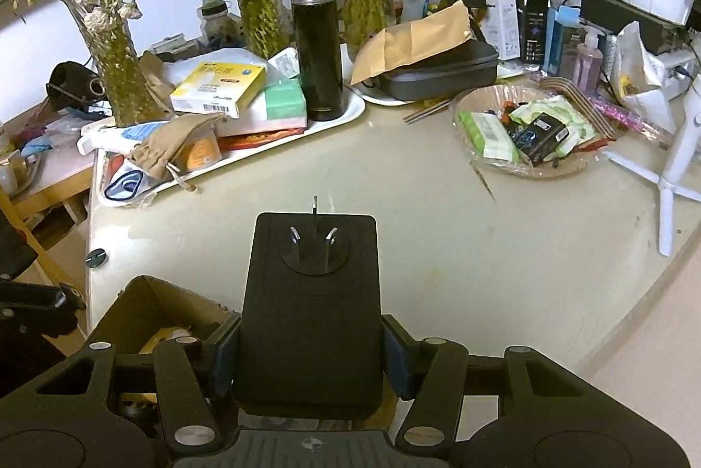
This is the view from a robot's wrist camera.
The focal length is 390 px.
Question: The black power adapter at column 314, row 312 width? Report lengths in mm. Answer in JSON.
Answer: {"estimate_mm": 47}

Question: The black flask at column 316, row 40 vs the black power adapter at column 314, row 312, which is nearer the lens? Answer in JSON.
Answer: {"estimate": "black power adapter"}

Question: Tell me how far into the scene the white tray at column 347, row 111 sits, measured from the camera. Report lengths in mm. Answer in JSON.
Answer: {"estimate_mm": 594}

